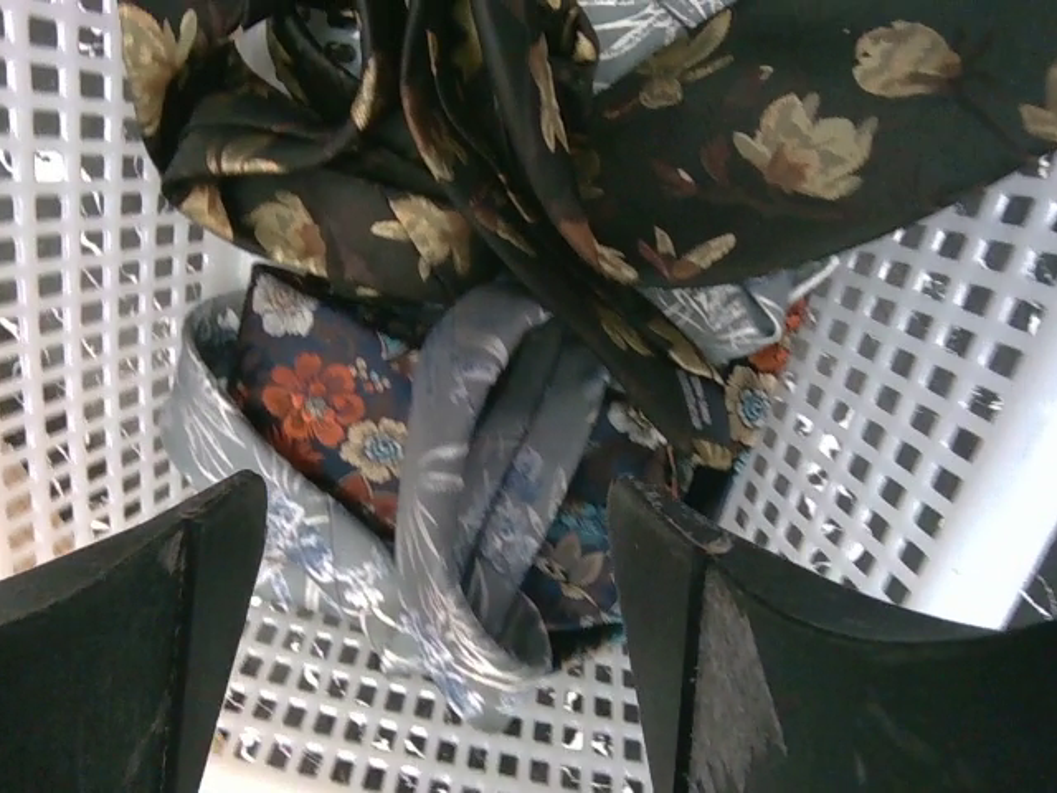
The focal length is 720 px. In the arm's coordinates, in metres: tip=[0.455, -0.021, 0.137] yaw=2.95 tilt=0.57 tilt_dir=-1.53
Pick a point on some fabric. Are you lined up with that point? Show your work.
Fabric: pixel (811, 123)
Going straight down, the gripper lands at: (456, 434)
Gap right in the image ≈ 0.083 m
Gap up in the image ≈ 0.074 m
Image right, in the arm's axes = (cos(yaw), sin(yaw)) = (cos(2.95), sin(2.95)) = (-0.982, 0.190)
Image up, in the arm's axes = (-sin(yaw), cos(yaw)) = (-0.190, -0.982)
Move = gap right × image right + gap up × image up = 0.083 × (-0.982, 0.190) + 0.074 × (-0.190, -0.982) = (-0.096, -0.057) m
Target = tip + move = (0.455, -0.021) + (-0.096, -0.057) = (0.359, -0.078) m
Distance to move = √((-0.096)² + (-0.057)²) = 0.112 m
Lined up (within 0.02 m)? 0.112 ≥ 0.02, so no
